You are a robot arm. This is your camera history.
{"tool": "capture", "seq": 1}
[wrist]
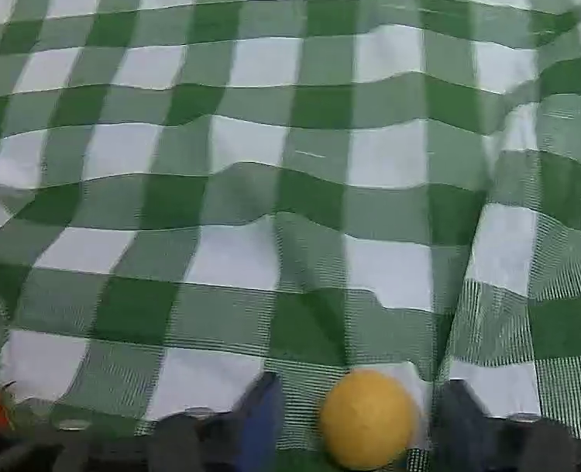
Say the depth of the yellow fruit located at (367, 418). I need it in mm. about 141 millimeters
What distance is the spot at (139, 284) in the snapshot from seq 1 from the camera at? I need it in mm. about 199 millimeters
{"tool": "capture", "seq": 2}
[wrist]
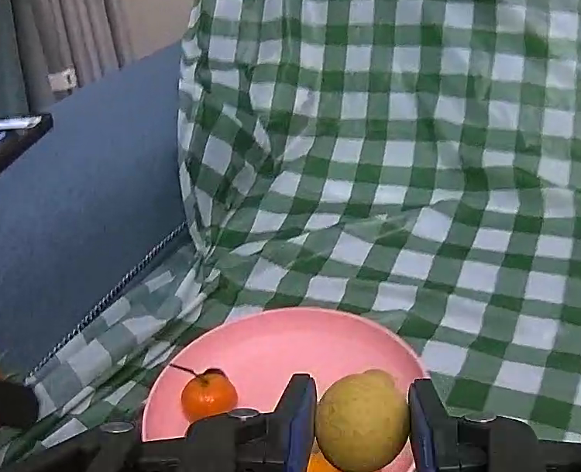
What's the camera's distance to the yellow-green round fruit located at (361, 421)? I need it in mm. about 123 millimeters
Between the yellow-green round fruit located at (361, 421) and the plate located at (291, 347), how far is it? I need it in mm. about 323 millimeters
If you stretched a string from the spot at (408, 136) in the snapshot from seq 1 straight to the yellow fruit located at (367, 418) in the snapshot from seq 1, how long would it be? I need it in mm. about 132 millimeters
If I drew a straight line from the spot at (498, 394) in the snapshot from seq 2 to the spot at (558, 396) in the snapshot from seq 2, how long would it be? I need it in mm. about 44 millimeters
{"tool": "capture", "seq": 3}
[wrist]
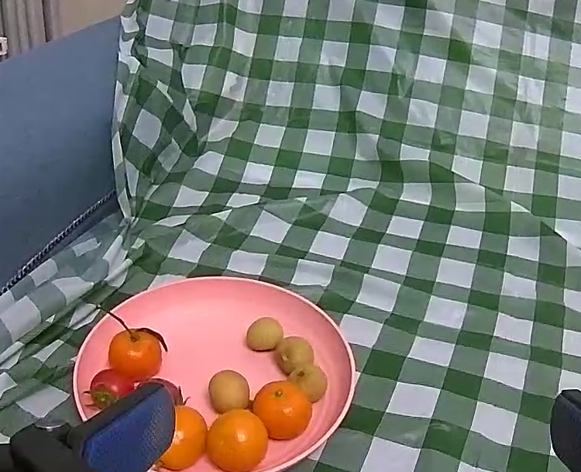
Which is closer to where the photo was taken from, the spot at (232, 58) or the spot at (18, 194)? the spot at (18, 194)
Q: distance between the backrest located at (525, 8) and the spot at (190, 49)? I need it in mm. about 412 millimeters
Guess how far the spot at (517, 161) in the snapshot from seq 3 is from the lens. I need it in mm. about 617 millimeters
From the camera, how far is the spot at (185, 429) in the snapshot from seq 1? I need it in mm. about 93 millimeters
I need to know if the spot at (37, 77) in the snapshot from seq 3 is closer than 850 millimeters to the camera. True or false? true
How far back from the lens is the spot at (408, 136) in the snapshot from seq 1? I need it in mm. about 236 millimeters
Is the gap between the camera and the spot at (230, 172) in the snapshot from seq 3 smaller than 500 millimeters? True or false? false
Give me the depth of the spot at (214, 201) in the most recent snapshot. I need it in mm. about 618 millimeters
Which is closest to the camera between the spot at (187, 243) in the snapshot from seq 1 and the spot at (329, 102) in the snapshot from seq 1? the spot at (187, 243) in the snapshot from seq 1
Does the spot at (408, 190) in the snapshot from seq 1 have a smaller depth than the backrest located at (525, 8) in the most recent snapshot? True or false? true
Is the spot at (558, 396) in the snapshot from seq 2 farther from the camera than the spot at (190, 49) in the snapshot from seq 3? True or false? false
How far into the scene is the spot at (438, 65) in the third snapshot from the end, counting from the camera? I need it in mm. about 255 millimeters
